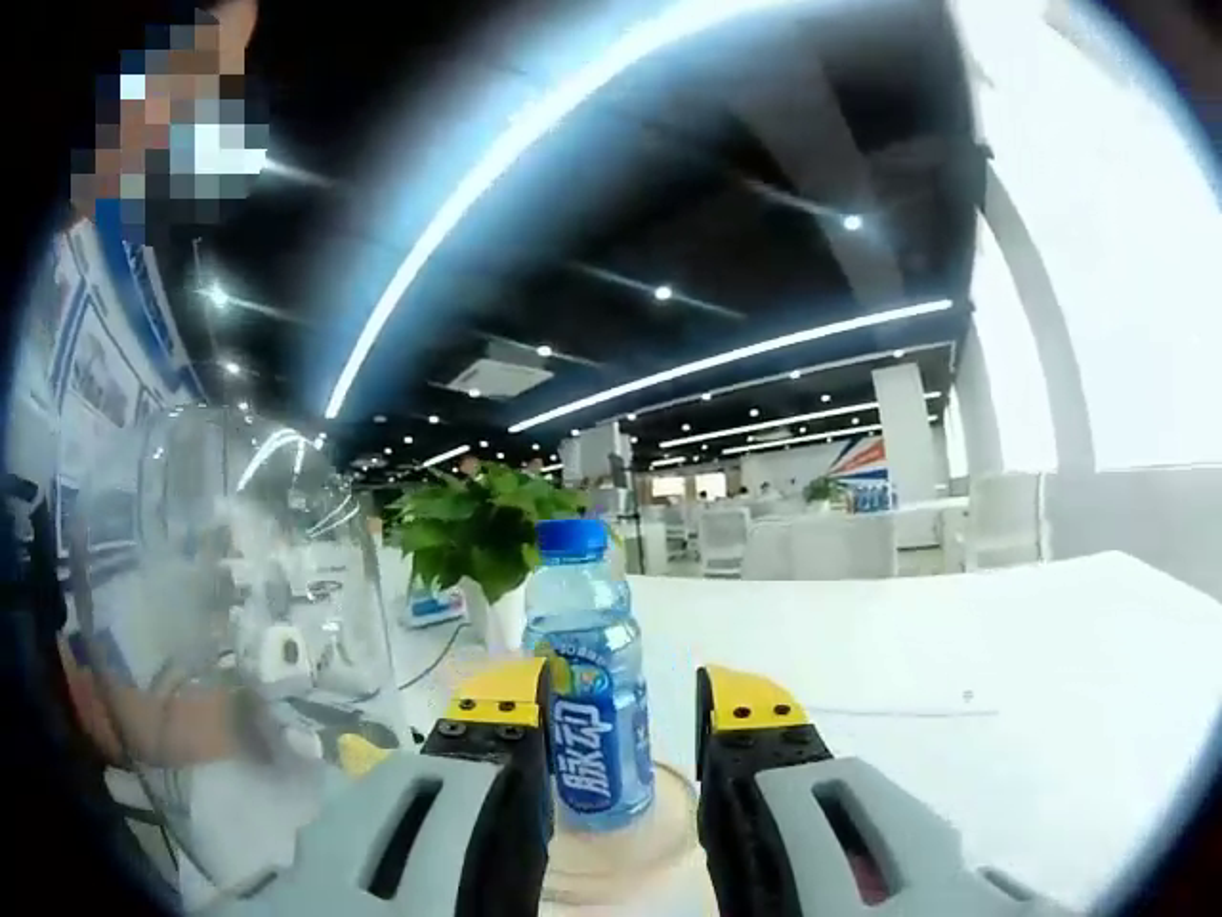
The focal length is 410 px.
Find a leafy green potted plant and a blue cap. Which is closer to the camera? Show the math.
Leafy green potted plant: at (464, 530), depth ≈ 56.6 cm
Blue cap: at (562, 535), depth ≈ 21.2 cm
Depths: 21.2 < 56.6
Answer: blue cap
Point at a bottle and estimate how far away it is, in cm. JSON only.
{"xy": [583, 629], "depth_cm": 19.6}
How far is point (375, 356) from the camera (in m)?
3.402
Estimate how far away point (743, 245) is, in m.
2.613
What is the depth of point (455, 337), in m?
3.407
